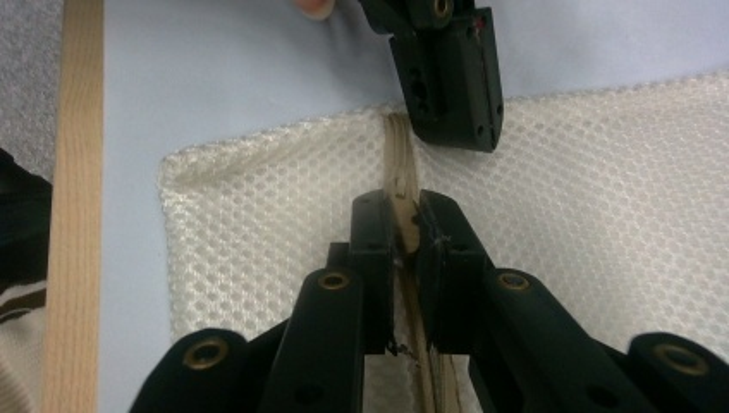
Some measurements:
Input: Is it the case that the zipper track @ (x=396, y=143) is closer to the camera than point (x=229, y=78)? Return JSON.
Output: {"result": true}
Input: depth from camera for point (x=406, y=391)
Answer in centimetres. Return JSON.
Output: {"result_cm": 8.8}
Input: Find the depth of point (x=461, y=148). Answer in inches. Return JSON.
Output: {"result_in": 5.0}
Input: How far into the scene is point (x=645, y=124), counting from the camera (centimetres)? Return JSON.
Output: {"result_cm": 13.4}
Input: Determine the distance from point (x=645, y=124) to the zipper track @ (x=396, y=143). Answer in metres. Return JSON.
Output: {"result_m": 0.095}
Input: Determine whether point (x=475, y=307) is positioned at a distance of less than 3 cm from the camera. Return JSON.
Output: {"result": false}
